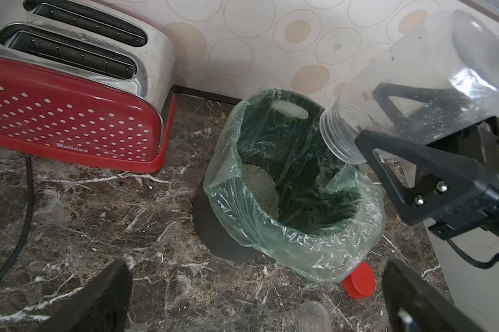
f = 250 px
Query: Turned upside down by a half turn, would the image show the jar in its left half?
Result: Yes
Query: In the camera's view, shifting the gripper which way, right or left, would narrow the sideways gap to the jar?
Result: Right
